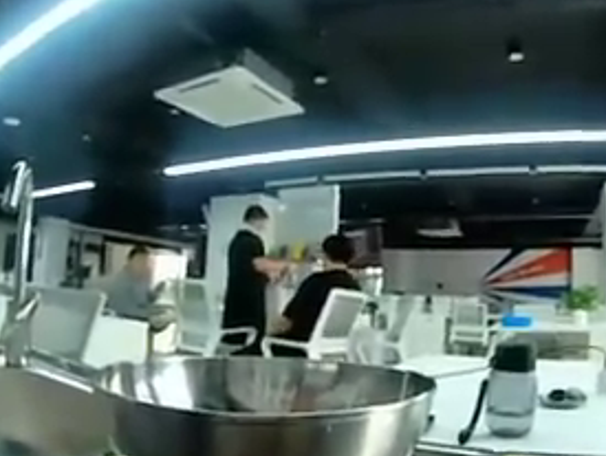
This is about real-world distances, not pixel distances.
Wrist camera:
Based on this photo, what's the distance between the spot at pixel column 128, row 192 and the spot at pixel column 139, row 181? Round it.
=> 0.2 metres
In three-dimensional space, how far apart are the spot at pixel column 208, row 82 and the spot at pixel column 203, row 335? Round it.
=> 1.9 metres
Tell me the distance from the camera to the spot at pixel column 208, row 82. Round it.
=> 3.4 metres
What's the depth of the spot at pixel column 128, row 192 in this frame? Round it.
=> 5.4 metres
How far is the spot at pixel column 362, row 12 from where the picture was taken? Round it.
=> 2.6 metres
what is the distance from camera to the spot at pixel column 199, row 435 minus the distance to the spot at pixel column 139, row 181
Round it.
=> -5.2 metres
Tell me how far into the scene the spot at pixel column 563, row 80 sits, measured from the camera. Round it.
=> 3.0 metres
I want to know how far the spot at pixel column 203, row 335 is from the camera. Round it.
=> 3.2 metres
